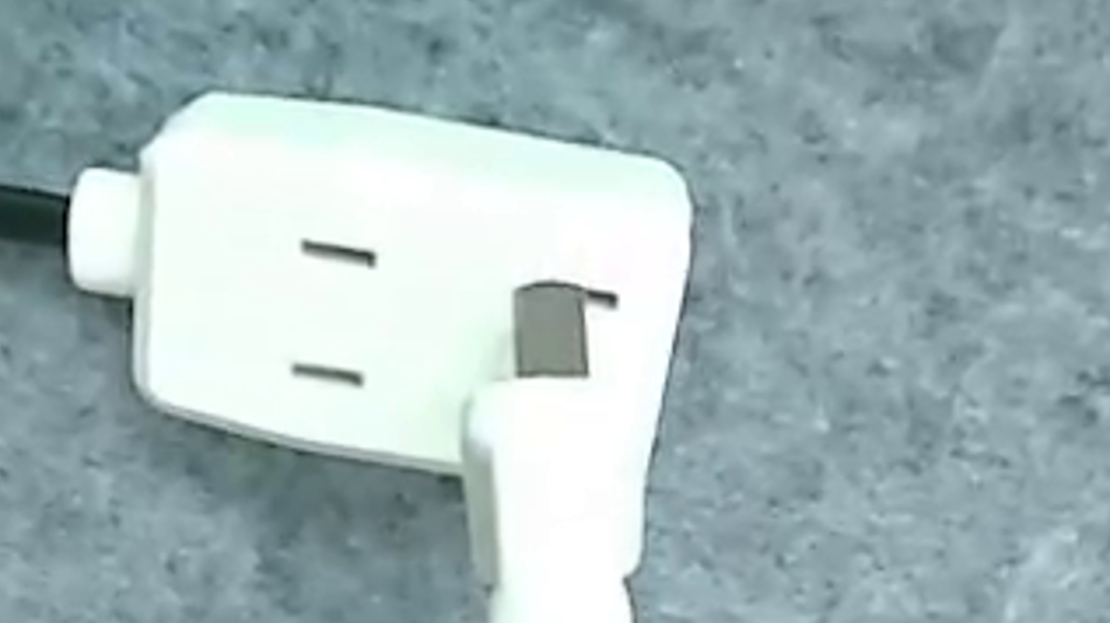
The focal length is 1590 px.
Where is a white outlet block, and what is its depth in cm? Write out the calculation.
Pixel: (323, 264)
Opposite edges: (71, 234), (672, 334)
Apparent size = √((672 - 71)² + (334 - 234)²) = 609 px
Real size ≈ 5.9 cm
Depth = focal length × real size / apparent size = 1590 × 5.9 / 609 = 15.4 cm
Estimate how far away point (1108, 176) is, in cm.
16.8
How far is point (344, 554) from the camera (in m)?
0.187
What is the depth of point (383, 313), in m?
0.151
